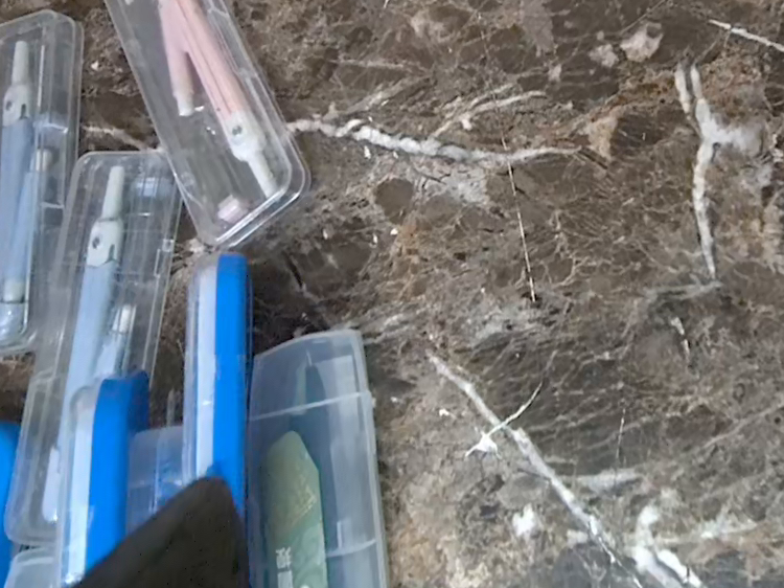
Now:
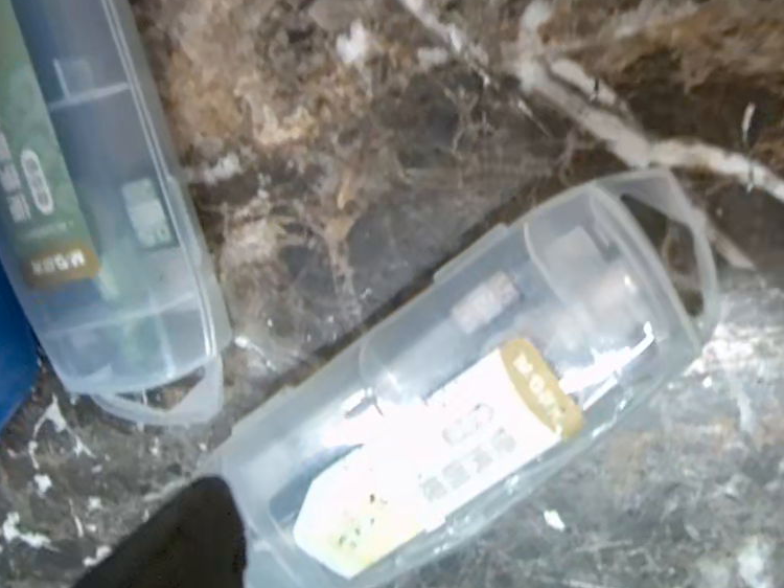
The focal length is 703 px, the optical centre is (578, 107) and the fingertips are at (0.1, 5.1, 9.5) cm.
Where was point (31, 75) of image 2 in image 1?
[320, 531]
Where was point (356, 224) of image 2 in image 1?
out of view
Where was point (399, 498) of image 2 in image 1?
out of view
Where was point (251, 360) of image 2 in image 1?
out of view
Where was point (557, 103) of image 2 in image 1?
[660, 582]
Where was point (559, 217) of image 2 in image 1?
out of view
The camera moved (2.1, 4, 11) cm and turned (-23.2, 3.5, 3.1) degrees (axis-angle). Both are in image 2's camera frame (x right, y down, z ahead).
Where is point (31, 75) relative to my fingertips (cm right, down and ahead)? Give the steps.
Same point in image 1: (320, 531)
Lens distortion: small
Corrected for the turn = (320, 531) rotated by (23.2, -3.5, -3.1) degrees = (324, 222)
Parallax in x = 324 - 31 = 293 px
Pixels from centre = 324 - 578 = -254 px
Depth = (focal length * move right - pixels from centre * move ahead) / parallax = (703 * 2.1 - (-254) * 11) / 293 = (1476.3 - (-2794)) / 293 = 4270.3 / 293 = 14.6 cm
Right of the camera = (x - centre x) * depth / focal length = (31 - 578) * 14.6 / 703 = -11.4 cm
Down from the camera = (y - centre y) * depth / focal length = (75 - 107) * 14.6 / 703 = -0.7 cm
From the fingertips = (right, down, depth) - fingertips = (-11.4, -0.7, 14.6) - (0.1, 5.1, 9.5) = (-11.5, -5.8, 5.1) cm
Between the fingers? no
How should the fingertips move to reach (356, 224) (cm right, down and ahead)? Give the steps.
Same point in image 1: out of view, so can't triangulate
Estimated depth ~ 16.4 cm
Right of the camera ~ -5.2 cm
Down from the camera ~ 2.5 cm
From the fingertips = (right, down, depth) - fingertips = (-5.2, 2.5, 16.4) - (0.1, 5.1, 9.5) = (-5.3, -2.6, 6.9) cm
Between the fingers? no
